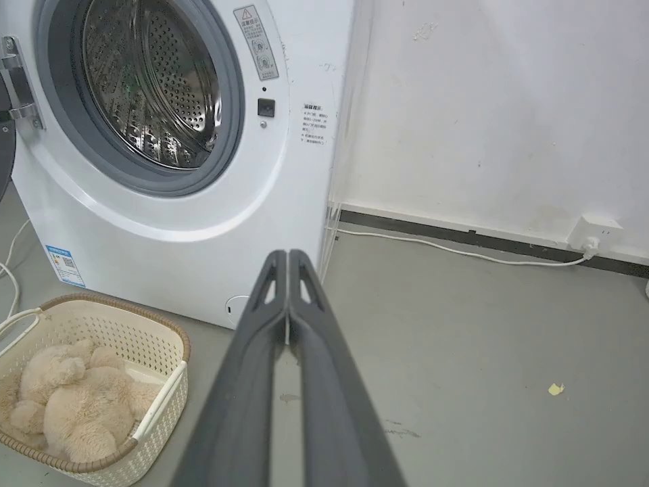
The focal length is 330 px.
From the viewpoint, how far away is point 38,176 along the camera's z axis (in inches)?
21.08

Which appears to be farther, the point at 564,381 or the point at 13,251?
the point at 13,251

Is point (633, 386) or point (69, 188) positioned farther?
point (633, 386)

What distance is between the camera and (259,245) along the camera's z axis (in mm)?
529

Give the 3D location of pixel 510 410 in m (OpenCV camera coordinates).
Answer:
(0.344, 0.310, 0.657)

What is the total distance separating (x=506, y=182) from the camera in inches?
37.22

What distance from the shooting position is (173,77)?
0.71 metres

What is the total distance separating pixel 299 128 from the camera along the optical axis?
41.0 cm

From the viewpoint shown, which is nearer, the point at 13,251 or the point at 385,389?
the point at 385,389

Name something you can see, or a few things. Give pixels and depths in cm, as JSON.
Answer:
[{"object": "drum", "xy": [154, 87], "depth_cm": 66.5}, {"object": "teddy bear", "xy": [65, 399], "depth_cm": 43.6}, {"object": "basket", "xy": [53, 306], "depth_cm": 51.6}]

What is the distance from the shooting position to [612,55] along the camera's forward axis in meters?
0.75

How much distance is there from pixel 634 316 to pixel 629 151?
1.326 feet

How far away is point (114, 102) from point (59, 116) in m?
0.12

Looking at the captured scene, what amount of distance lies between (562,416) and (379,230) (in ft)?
2.03

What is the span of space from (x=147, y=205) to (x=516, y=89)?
850 mm

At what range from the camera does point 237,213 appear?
518 millimetres

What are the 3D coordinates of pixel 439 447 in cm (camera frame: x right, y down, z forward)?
(19.2, 34.5, 58.6)

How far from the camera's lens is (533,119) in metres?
0.85
